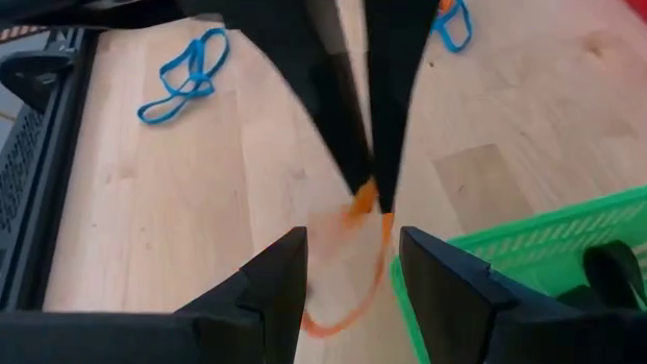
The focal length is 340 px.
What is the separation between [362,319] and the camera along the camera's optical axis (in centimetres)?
20.2

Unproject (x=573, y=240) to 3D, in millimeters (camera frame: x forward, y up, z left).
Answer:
(180, -32, -137)

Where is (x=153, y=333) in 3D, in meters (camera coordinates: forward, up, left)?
(0.035, -0.016, 0.018)

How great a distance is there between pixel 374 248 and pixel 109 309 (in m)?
0.186

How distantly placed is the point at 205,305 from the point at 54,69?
40.3 centimetres

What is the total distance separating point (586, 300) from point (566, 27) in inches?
9.54

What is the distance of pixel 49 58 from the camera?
0.337 m

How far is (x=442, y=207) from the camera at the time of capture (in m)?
0.229

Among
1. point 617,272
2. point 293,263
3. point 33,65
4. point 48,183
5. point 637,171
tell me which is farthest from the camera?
point 33,65

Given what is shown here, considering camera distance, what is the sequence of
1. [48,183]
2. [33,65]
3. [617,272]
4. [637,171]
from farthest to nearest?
[33,65], [48,183], [637,171], [617,272]

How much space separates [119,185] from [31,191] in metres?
0.066

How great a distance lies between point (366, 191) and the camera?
10.9cm

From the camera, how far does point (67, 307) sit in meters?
0.236

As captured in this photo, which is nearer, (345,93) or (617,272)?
(345,93)

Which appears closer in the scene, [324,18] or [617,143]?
[324,18]

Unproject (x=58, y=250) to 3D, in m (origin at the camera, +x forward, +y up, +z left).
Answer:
(0.260, -0.053, 0.205)

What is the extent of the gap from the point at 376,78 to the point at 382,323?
0.158 metres

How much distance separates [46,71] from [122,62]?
0.070 meters

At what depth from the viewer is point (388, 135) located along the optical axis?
0.098m

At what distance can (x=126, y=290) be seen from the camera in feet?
0.771

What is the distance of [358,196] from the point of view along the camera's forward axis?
0.110 m

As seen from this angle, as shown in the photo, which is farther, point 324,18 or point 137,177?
point 137,177

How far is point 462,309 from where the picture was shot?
0.071 m
